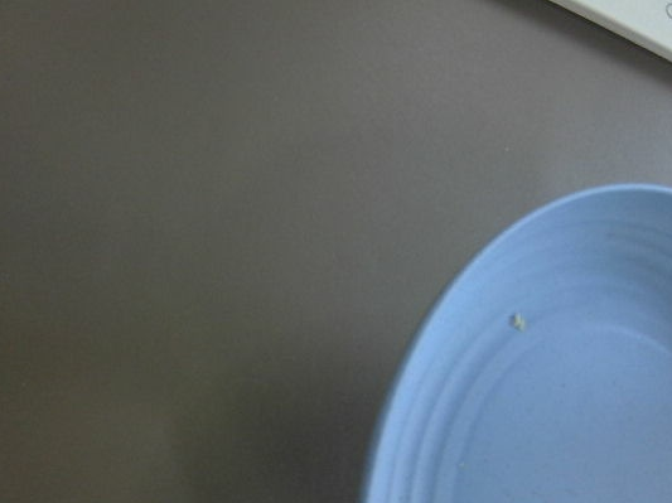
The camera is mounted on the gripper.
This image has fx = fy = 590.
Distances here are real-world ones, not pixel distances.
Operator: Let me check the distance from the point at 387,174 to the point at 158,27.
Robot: 12.2 cm.
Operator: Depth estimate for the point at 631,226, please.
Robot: 20.5 cm.
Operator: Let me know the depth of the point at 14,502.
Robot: 20.3 cm.
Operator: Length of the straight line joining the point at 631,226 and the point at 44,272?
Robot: 21.4 cm.
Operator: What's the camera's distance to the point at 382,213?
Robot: 27.4 cm.
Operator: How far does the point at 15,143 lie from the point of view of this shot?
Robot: 22.6 cm.
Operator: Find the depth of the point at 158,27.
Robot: 25.4 cm.
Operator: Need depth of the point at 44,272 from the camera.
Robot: 22.1 cm.
